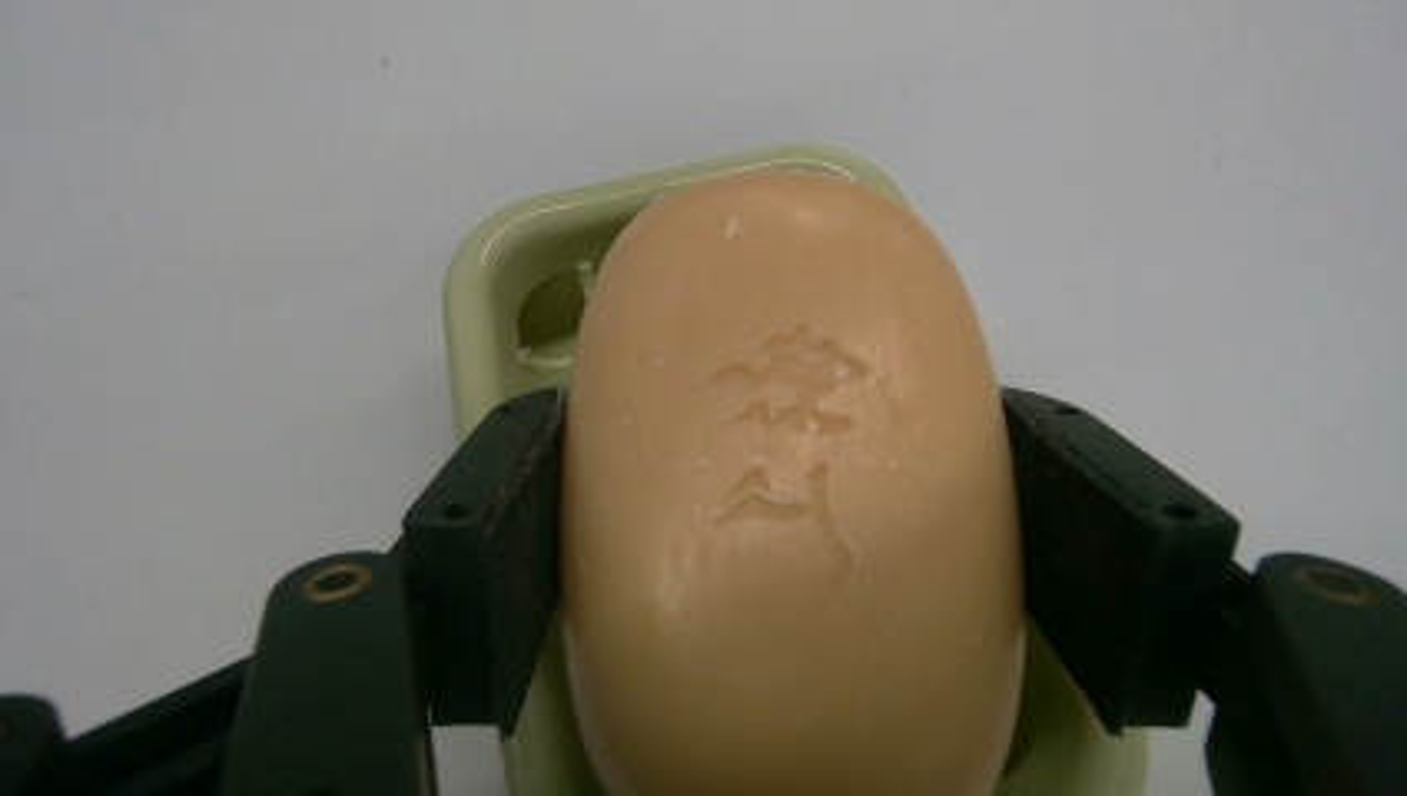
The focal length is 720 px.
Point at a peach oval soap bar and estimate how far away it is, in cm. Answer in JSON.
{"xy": [794, 618], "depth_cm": 7.2}
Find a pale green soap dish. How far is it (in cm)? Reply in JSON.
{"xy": [529, 257], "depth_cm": 12.9}
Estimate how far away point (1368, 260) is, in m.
0.161
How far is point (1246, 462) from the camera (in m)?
0.142
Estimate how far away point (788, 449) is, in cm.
7.6
